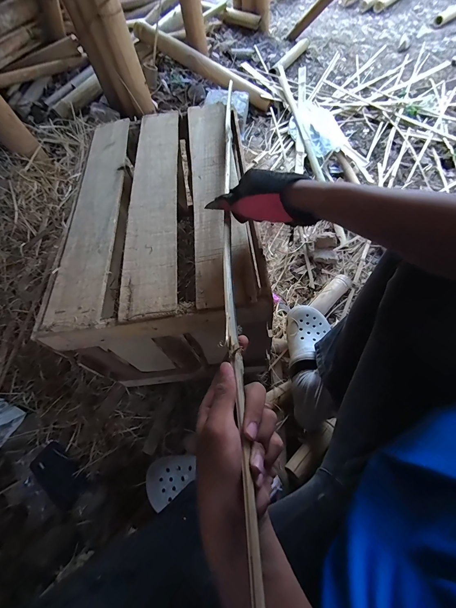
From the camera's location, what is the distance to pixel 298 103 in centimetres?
132.6

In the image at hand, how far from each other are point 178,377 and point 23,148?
3.561 feet

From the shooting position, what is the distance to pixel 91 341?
17.81 inches

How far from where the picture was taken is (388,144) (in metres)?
1.238

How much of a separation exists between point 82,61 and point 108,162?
1070 mm

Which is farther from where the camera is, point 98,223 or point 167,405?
point 167,405

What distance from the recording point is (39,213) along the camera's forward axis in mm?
1001

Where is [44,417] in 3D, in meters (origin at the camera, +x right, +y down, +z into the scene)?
(-0.520, 0.322, 0.782)

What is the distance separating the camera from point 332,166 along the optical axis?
3.825ft

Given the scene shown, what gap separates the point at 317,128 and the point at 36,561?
170.8 cm

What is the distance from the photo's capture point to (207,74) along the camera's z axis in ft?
4.630

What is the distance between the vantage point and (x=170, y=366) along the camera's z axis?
653 millimetres

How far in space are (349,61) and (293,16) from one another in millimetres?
834

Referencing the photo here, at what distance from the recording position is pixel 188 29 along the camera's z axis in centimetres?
152.4

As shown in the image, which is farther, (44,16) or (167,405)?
(44,16)

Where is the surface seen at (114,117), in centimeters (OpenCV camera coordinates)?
(-55.0, -90.4, 133.4)

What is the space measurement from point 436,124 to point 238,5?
1477mm

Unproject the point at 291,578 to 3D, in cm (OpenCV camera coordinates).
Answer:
(5.9, 25.7, 25.8)

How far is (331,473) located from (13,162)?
141.4cm

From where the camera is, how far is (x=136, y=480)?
0.718 metres

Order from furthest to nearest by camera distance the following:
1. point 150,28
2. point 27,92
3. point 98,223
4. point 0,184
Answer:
point 27,92
point 150,28
point 0,184
point 98,223

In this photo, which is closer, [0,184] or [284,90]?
[0,184]

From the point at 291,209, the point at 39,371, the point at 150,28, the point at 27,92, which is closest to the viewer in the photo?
the point at 291,209
